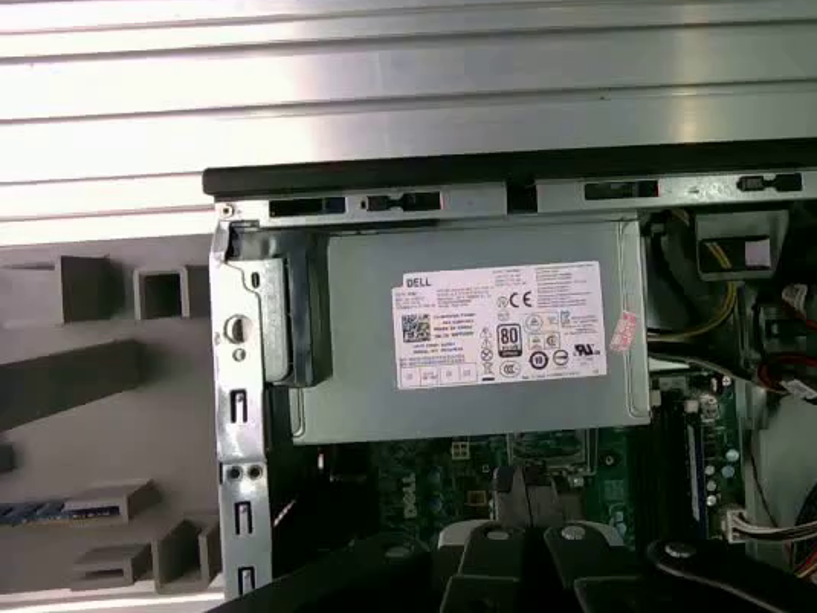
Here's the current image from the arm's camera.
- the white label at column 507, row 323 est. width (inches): 1.7
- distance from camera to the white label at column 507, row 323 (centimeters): 22.4
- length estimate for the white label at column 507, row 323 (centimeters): 7.7
